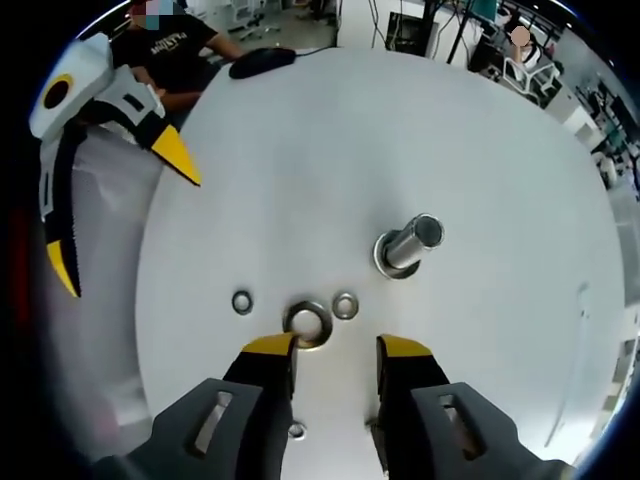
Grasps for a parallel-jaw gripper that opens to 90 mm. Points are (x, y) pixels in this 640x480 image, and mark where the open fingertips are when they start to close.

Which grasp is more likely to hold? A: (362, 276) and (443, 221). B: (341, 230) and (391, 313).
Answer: A

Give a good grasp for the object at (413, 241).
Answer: [[382, 224], [426, 276]]

